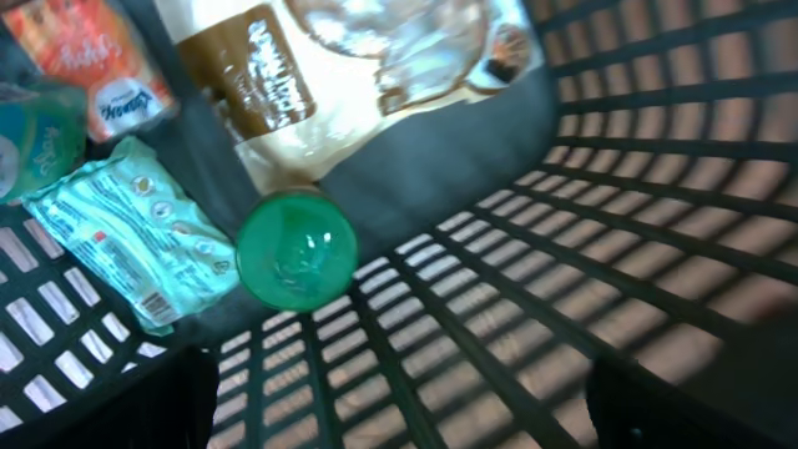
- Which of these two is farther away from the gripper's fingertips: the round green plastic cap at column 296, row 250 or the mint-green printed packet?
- The mint-green printed packet.
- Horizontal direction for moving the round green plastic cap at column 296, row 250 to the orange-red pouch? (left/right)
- Left.
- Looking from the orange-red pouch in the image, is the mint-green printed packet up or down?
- Down.
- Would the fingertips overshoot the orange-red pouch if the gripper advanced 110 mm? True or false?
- False.
